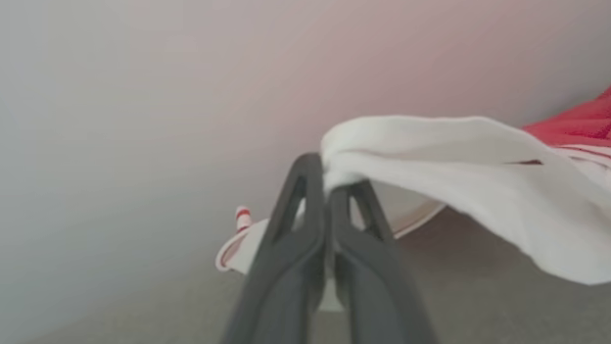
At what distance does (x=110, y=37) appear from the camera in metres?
0.314

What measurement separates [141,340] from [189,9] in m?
0.193

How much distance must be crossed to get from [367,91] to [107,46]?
0.194m

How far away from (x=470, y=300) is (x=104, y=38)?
26.7 centimetres

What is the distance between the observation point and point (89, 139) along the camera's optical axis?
37.9cm

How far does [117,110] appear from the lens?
36.0 centimetres

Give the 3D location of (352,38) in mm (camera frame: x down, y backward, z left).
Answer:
(-97, -344, -34)

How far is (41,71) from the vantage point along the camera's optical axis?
12.81 inches

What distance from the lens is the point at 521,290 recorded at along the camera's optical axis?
0.738 ft

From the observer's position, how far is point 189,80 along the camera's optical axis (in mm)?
350

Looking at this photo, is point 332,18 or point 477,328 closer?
point 477,328

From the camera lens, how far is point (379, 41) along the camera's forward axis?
1.146 ft

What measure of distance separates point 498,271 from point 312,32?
197 millimetres

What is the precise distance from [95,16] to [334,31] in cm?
15.7

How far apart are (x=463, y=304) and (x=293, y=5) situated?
209 mm

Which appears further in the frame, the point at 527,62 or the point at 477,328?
the point at 527,62

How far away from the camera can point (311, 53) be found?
13.71 inches

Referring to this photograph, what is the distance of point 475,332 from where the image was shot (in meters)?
0.218

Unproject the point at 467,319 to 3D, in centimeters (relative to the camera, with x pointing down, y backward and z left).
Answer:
(6.4, -22.3, -7.2)

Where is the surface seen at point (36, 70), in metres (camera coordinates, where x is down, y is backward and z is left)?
(-0.068, -0.324, 0.179)
